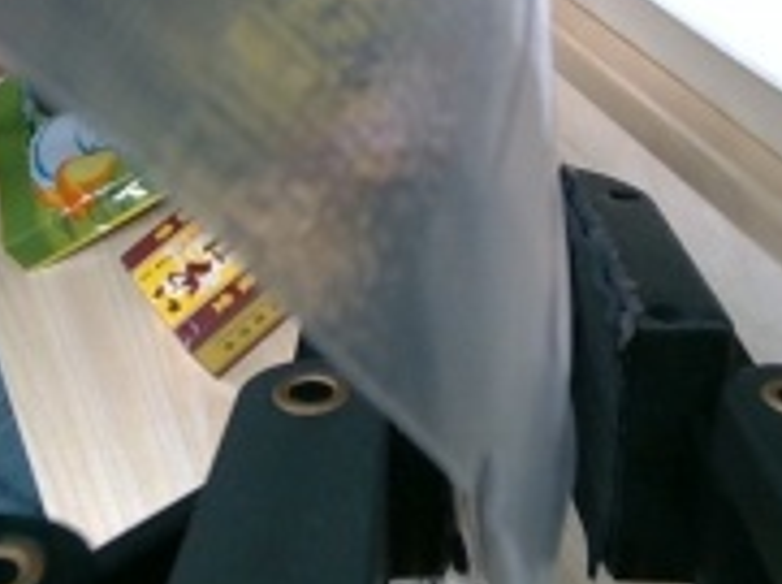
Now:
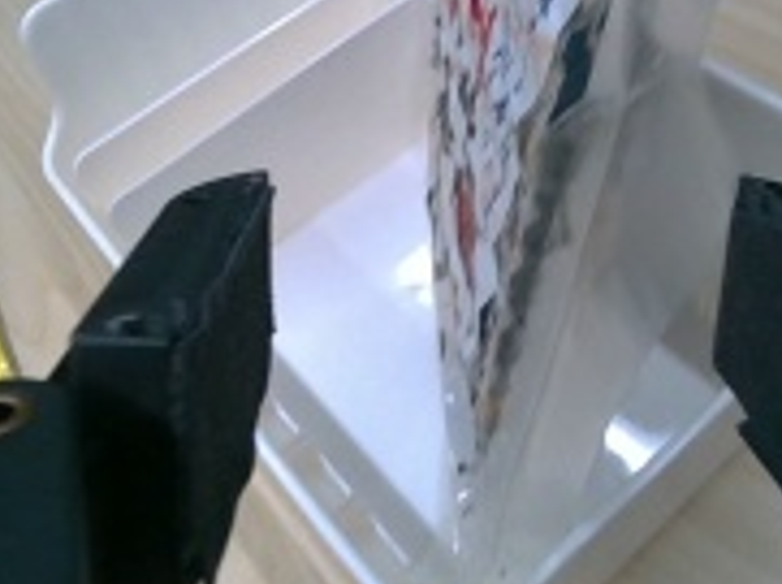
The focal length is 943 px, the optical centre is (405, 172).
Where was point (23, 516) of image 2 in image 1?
on the gripper
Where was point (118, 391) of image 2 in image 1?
on the gripper
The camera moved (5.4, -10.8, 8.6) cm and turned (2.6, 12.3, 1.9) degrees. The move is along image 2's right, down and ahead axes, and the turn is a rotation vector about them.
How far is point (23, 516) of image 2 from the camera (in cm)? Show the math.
In image 1: it moves with the camera, so can't triangulate
Estimated depth ≈ 5.6 cm
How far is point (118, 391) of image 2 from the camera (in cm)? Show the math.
In image 1: it moves with the camera, so can't triangulate
Estimated depth ≈ 6.8 cm
